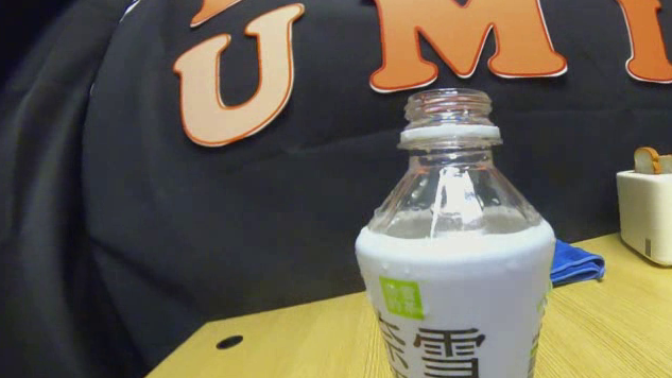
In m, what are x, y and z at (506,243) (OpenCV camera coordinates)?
(0.038, 0.013, 0.068)

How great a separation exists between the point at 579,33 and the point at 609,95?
0.548 feet

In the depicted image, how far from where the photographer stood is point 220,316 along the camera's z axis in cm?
65.3

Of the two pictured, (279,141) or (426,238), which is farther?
(279,141)

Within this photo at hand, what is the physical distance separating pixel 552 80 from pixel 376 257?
2.101ft

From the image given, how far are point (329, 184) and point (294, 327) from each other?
278 millimetres

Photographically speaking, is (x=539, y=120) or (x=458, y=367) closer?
(x=458, y=367)

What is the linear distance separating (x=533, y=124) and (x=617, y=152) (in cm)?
21.5

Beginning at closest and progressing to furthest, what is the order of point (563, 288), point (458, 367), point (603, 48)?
point (458, 367), point (563, 288), point (603, 48)

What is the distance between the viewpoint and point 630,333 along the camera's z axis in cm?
20.7

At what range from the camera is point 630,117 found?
0.513 m

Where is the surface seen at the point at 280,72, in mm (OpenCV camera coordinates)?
(-117, -239, 587)

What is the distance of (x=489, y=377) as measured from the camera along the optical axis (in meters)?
0.072

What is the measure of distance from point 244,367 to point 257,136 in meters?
0.420

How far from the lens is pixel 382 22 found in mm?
549

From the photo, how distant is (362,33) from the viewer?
1.830 ft

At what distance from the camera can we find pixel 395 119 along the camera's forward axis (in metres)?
0.570

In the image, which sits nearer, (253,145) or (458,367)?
(458,367)

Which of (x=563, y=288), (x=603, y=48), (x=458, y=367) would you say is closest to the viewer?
(x=458, y=367)

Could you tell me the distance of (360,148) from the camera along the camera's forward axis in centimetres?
58.2

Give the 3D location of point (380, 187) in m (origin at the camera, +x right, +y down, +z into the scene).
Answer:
(0.076, -0.003, 0.587)

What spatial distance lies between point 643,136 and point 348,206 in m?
0.653

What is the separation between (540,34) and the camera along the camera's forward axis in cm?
51.6
